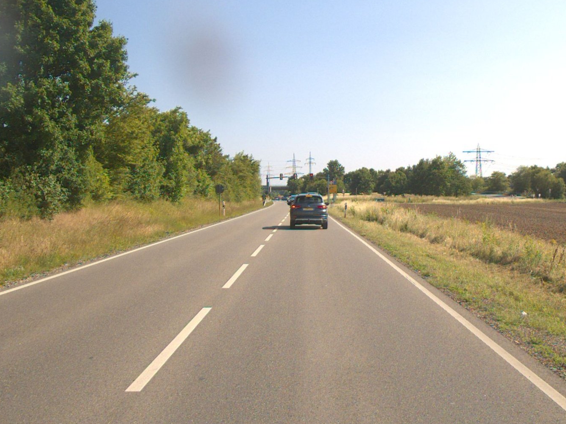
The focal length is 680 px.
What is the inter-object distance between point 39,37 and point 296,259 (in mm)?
12841

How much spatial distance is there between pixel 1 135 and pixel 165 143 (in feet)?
84.7

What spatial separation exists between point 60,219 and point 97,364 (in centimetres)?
1890

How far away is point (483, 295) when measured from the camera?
35.0 ft

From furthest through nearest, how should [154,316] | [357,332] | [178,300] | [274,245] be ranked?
1. [274,245]
2. [178,300]
3. [154,316]
4. [357,332]

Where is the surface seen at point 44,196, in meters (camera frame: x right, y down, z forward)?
(-8.04, -0.52, 23.73)

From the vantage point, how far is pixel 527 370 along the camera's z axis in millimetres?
5971

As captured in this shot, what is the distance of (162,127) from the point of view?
49580mm

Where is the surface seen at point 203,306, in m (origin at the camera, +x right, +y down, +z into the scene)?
(-1.07, 1.23, 9.45)

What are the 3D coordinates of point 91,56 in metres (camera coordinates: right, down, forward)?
(-6.72, -5.20, 24.47)

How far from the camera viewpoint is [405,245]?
21.8 m

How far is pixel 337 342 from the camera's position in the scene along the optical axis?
722cm

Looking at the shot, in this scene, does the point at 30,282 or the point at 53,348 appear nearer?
the point at 53,348

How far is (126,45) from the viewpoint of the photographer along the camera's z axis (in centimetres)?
2609

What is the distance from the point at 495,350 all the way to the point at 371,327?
1.61m

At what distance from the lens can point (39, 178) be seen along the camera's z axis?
24.2 m

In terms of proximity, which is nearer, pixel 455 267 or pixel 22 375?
pixel 22 375

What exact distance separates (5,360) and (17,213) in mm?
15727

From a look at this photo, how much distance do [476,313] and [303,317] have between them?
2.33 m

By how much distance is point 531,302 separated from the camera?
10.3m

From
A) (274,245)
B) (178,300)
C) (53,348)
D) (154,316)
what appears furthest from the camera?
(274,245)

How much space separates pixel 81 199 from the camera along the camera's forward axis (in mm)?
26505
